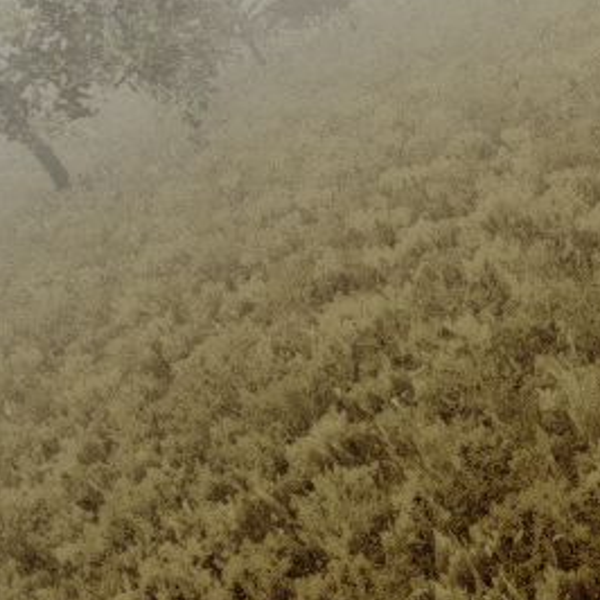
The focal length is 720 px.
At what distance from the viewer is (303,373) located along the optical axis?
6.69 meters

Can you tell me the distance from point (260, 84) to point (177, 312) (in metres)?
13.4

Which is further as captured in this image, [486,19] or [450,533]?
[486,19]

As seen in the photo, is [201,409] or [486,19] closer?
[201,409]

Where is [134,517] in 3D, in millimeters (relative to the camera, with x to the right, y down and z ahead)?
(-1187, 1604, 6241)

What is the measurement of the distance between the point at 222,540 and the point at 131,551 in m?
0.76

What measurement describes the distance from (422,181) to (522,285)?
3922 millimetres

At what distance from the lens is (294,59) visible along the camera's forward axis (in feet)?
76.7

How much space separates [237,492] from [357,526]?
4.88 feet

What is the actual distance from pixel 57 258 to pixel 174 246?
3.12 m

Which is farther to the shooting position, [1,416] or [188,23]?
[188,23]

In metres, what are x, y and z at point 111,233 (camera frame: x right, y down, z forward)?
(-3.44, -1.39, 14.69)

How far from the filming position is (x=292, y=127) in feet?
51.5

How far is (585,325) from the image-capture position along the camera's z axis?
5.57m

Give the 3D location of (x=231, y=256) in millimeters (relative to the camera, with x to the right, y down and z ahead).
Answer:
(-859, -660, 10195)

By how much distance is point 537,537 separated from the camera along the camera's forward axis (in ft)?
13.4

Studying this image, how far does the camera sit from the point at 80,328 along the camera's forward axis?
1054 cm

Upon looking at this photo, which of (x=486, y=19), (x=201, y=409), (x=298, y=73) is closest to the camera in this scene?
(x=201, y=409)

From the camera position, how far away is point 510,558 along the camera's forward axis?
180 inches

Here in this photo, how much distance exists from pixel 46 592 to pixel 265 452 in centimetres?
181

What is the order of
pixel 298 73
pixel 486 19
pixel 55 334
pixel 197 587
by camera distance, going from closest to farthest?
pixel 197 587
pixel 55 334
pixel 486 19
pixel 298 73

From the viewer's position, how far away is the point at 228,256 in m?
10.2

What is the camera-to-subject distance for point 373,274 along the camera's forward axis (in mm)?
8349
